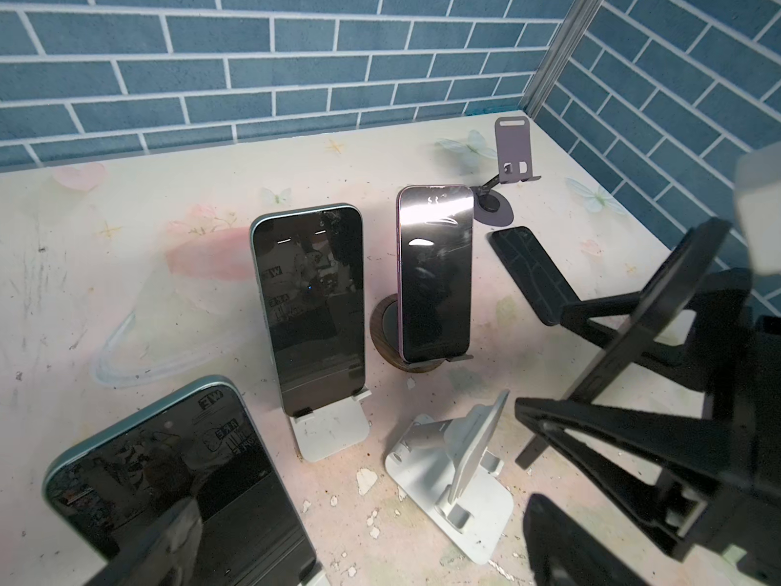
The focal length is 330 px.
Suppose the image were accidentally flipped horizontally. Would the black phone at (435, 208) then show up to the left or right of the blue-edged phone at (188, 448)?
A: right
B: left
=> B: left
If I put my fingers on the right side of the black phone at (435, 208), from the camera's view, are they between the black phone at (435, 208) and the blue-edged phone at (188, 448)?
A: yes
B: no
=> B: no
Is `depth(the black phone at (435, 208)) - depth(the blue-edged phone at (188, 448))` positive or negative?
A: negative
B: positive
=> B: positive
